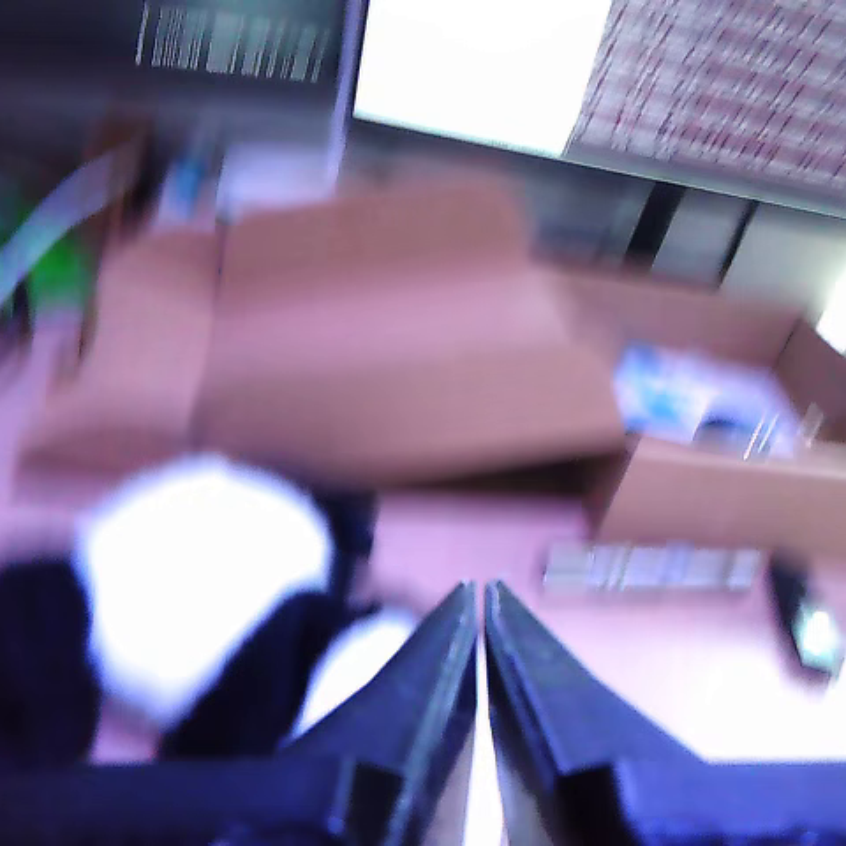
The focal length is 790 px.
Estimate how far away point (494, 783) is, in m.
0.28
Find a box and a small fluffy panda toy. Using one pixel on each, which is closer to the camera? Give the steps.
Box: pixel (376, 289), depth ≈ 51.0 cm
Small fluffy panda toy: pixel (196, 608), depth ≈ 23.0 cm
Comparison: 23.0 < 51.0
Closer to the camera: small fluffy panda toy
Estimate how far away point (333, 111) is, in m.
0.52
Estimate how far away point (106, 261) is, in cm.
48.4
